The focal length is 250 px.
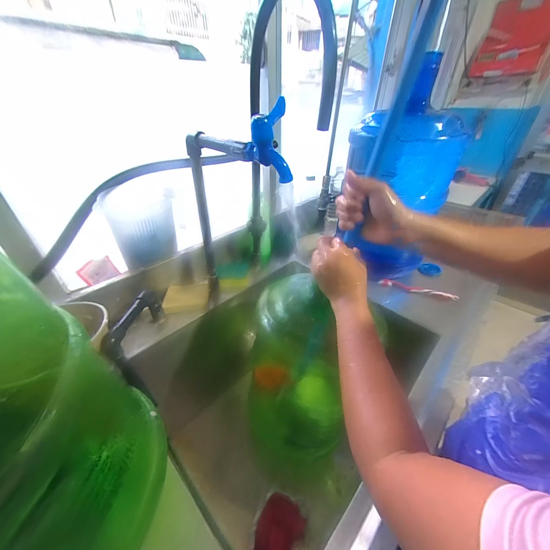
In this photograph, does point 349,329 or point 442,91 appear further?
point 442,91

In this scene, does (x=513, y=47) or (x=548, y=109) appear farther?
(x=548, y=109)

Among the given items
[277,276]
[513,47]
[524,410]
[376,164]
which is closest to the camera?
[524,410]

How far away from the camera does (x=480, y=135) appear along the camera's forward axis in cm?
148.7

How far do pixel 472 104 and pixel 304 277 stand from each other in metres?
1.74

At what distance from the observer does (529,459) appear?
0.16 meters

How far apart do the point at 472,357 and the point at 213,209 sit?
0.73m

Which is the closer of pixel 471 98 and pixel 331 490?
pixel 331 490

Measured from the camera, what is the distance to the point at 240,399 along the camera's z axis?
2.742 ft

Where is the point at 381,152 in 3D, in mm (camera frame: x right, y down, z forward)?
(246, -282, 570)

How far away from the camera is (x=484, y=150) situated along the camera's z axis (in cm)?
147.8

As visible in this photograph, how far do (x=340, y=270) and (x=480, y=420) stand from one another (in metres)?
0.23

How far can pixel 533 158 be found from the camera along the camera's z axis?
1.44 metres

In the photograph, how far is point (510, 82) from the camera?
1.34 m

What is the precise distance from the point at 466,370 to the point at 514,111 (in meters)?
1.74

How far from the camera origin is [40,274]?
54.0cm

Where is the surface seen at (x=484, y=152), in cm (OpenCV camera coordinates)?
(125.0, -73.4, 148.1)

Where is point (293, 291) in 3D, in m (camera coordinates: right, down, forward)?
(0.034, 0.031, 0.457)

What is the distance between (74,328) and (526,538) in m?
0.34

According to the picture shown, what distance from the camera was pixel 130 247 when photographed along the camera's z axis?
54.6 cm

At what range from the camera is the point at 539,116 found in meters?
1.34

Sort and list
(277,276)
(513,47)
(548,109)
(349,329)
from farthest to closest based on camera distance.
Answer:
(548,109) → (513,47) → (277,276) → (349,329)

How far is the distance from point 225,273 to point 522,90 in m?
1.89
